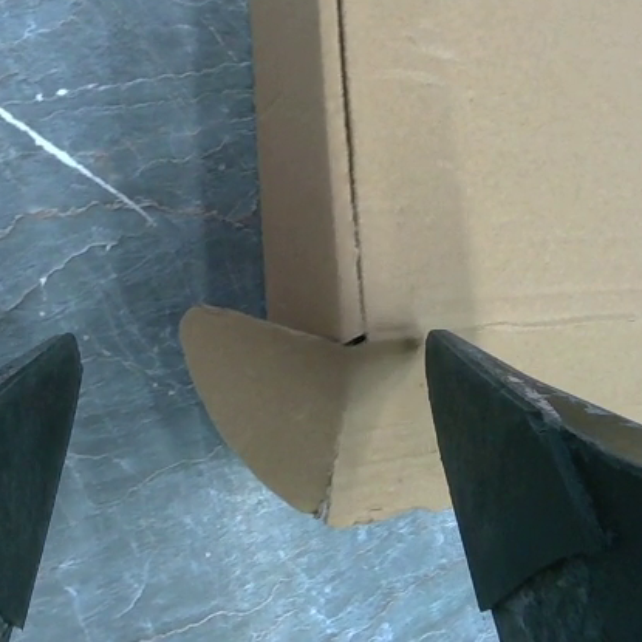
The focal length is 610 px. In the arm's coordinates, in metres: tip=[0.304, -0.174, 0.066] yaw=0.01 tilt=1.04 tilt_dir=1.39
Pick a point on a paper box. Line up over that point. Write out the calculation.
Paper box: at (523, 132)
Where the gripper would land: (213, 347)
Gap right in the image: about 0.077 m
Gap up in the image: about 0.058 m
Image right, in the arm's axes = (cos(yaw), sin(yaw)) = (cos(0.01), sin(0.01)) = (1.000, 0.010)
Image up, in the arm's axes = (-sin(yaw), cos(yaw)) = (-0.010, 1.000)
Move = gap right * image right + gap up * image up = 0.077 * (1.000, 0.010) + 0.058 * (-0.010, 1.000) = (0.076, 0.059) m
New position = tip + move = (0.304, -0.174) + (0.076, 0.059) = (0.380, -0.115) m
Length of the move = sqrt(0.076^2 + 0.059^2) = 0.096 m
Lined up to begin with (within 0.02 m)? 0.096 >= 0.02, so no
